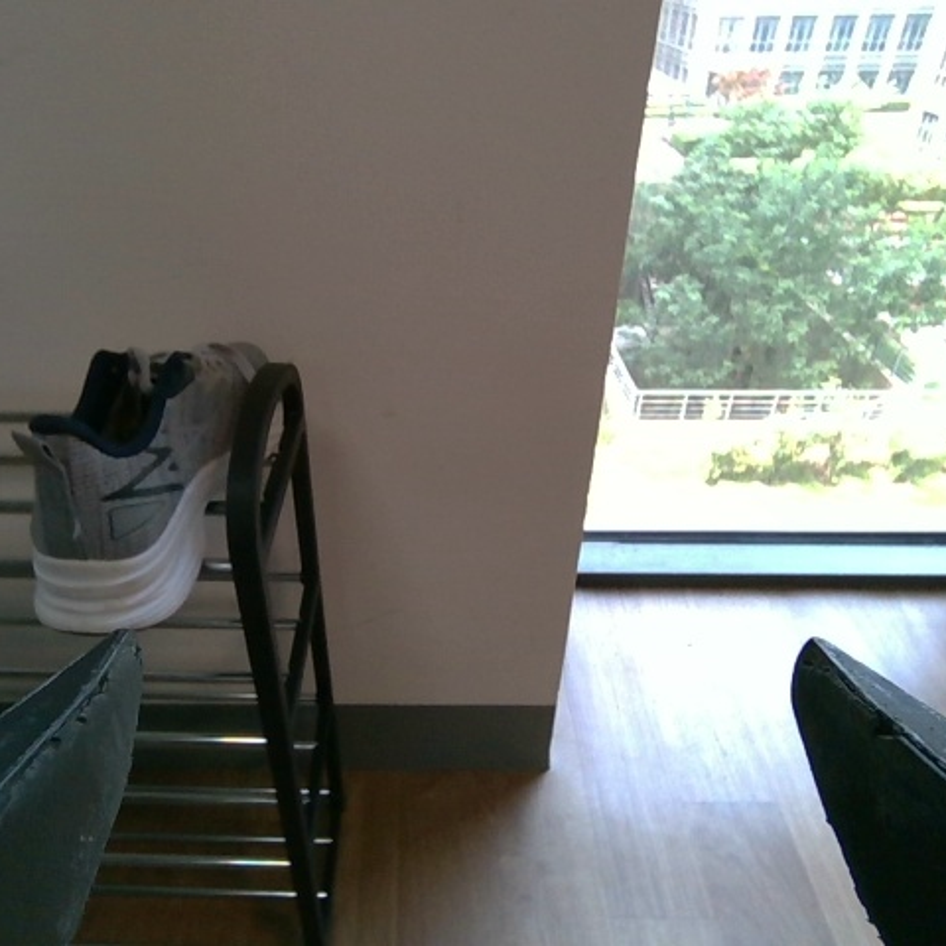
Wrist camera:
Query: Suppose a half-photo thumbnail must include the white sole. Which half, left or right, should it show? Return JSON.
Result: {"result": "left"}
Query: Suppose a hand presses on the camera-view right side of the white sole and shoves it sideways; will the white sole go away from the gripper or toward the gripper? Return JSON.
Result: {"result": "away from the gripper"}
Query: To tow the shoe closer to the centre of the photo, which side of it should the rope be tied to, left or right? Return JSON.
Result: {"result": "right"}
